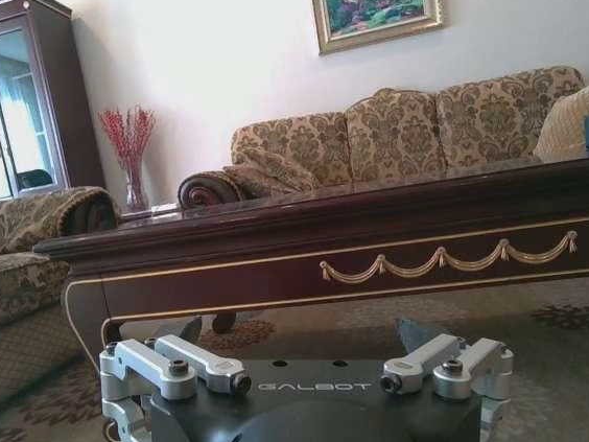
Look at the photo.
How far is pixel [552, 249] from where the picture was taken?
2.4 feet
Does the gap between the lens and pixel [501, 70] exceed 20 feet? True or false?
False
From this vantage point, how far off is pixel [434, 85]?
8.8 feet
